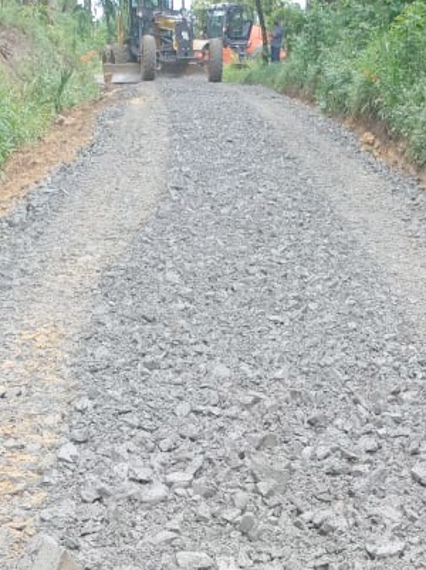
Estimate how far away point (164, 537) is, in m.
2.795
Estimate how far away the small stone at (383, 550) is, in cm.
276.8
